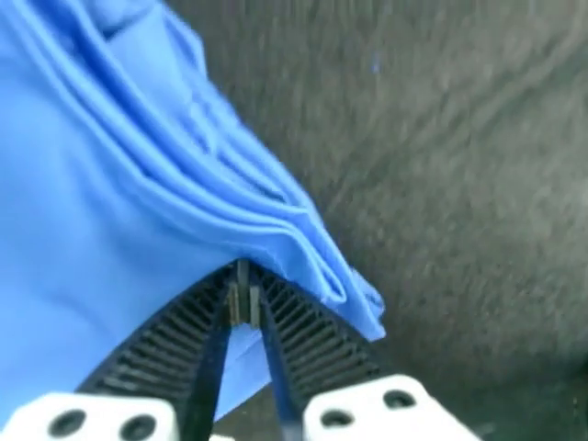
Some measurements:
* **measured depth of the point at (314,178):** 12 cm.
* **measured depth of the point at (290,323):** 10 cm.
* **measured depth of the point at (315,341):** 9 cm.
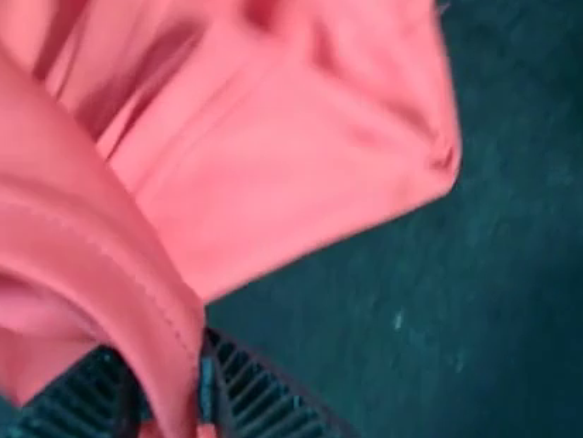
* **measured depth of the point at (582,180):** 22 cm.
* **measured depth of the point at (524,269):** 23 cm.
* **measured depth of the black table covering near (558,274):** 23 cm.
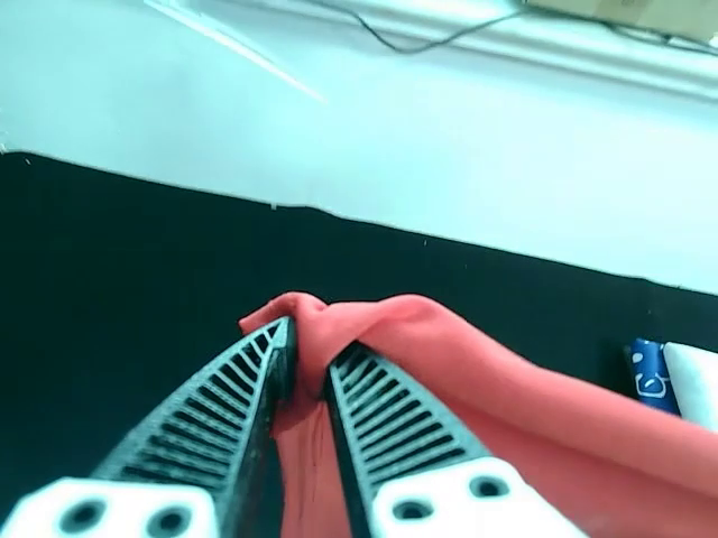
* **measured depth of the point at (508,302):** 63 cm.
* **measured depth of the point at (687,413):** 44 cm.
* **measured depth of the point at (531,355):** 56 cm.
